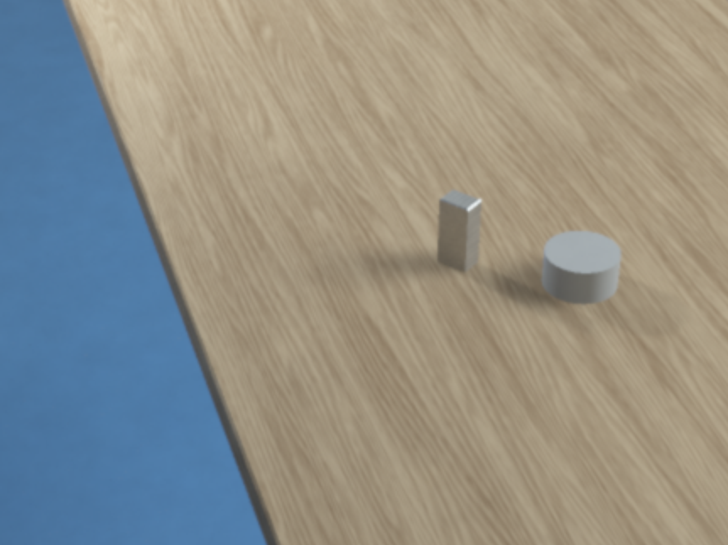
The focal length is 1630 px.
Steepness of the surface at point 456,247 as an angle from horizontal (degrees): 90 degrees
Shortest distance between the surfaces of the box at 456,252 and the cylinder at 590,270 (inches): 1.9 in
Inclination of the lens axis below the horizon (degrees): 34 degrees
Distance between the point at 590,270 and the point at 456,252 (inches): 3.9 in
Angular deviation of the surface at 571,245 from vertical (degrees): 90 degrees
